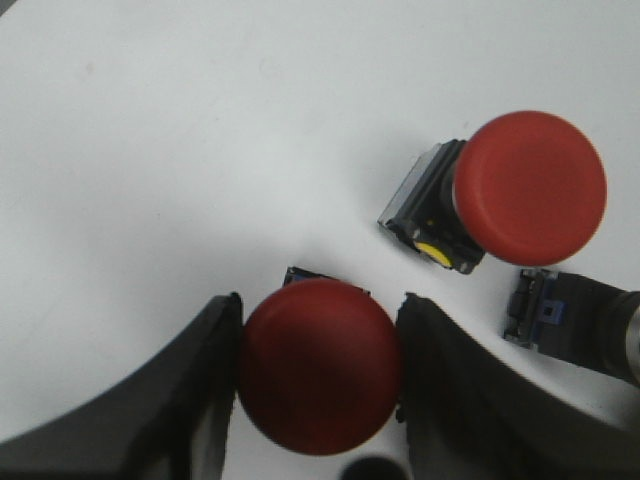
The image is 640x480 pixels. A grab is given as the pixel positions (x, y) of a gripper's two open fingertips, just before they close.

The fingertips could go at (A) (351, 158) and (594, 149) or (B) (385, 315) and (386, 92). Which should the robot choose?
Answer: A

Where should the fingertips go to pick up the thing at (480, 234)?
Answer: [[456, 101], [504, 300]]

